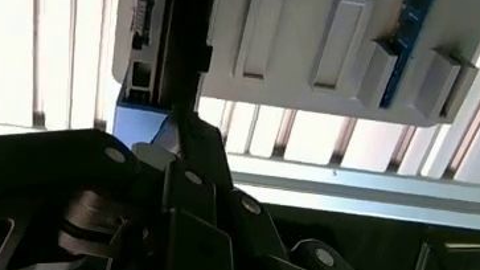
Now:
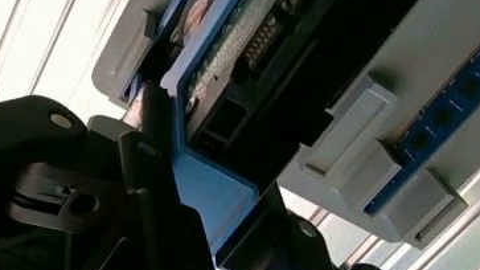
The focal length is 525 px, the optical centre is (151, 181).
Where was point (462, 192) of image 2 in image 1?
[479, 59]
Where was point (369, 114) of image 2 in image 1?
[353, 21]
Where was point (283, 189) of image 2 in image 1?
[308, 112]
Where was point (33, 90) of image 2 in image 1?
[72, 101]
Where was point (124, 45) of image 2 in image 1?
[126, 40]
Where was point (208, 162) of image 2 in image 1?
[158, 107]
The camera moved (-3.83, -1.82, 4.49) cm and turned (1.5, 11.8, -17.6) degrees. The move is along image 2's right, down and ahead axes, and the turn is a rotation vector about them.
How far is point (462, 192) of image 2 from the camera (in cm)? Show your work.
Match in image 1: (479, 59)
Lens distortion: small
Without the rotation = (479, 59) rotated by (-1.5, -11.8, 17.6) degrees = (361, 163)
Parallax in x = 361 − 462 = -101 px
Pixels from centre = 361 − 151 = 210 px
Depth = (focal length × move right − pixels from centre × move ahead) ÷ parallax = (525 × (-3.83) − 210 × 4.49) ÷ (-101) = (-2010.75 − 942.9) ÷ (-101) = -2953.65 ÷ (-101) = 29.2 cm
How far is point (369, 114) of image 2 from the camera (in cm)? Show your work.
Match in image 1: (353, 21)
Lens distortion: small
Without the rotation = (353, 21) rotated by (-1.5, -11.8, 17.6) degrees = (271, 93)
Parallax in x = 271 − 369 = -98 px
Pixels from centre = 271 − 151 = 120 px
Depth = (focal length × move right − pixels from centre × move ahead) ÷ parallax = (525 × (-3.83) − 120 × 4.49) ÷ (-98) = (-2010.75 − 538.8) ÷ (-98) = -2549.55 ÷ (-98) = 26.0 cm
